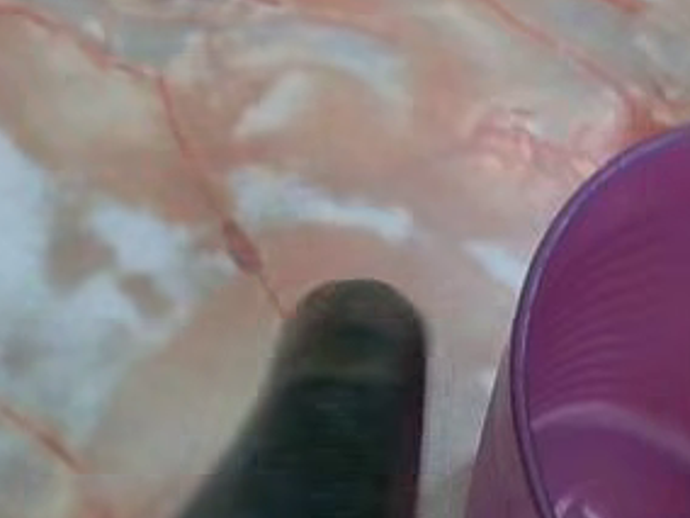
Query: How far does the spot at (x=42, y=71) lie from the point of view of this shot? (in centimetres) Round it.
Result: 21 centimetres
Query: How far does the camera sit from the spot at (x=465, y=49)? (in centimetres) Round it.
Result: 23 centimetres
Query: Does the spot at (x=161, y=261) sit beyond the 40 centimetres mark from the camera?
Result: No
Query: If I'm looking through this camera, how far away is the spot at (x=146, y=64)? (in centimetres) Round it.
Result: 22 centimetres
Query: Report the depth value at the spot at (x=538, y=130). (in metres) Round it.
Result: 0.22 metres
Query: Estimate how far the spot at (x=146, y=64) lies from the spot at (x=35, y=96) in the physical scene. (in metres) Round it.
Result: 0.02 metres
